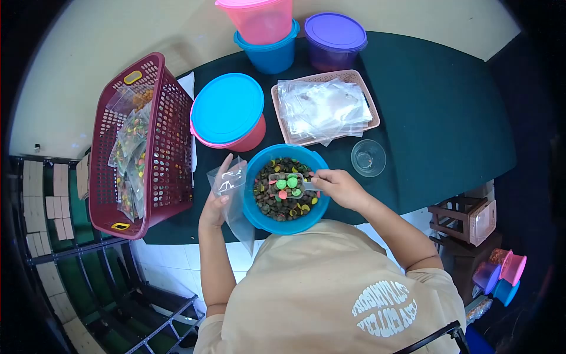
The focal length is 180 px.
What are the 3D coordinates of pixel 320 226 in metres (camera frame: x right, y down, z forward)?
(0.082, 0.112, 0.415)

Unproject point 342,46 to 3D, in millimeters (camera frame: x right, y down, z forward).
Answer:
(172, -408, 423)

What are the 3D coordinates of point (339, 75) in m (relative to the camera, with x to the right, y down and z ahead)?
(0.193, -0.372, 0.550)

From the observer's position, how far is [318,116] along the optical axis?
0.547m

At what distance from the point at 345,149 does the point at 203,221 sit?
1.599 feet

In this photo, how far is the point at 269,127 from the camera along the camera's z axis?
666mm

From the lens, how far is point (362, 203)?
12.31 inches

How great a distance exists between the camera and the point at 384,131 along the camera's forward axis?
554mm

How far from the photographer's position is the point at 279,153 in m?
0.545

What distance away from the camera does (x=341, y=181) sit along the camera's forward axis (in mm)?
336

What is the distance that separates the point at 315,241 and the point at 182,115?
1.892 feet

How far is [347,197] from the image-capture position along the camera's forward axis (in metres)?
0.322

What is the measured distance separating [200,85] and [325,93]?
1.740 feet

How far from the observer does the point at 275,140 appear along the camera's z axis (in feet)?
2.207

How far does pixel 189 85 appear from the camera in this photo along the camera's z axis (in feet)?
2.145
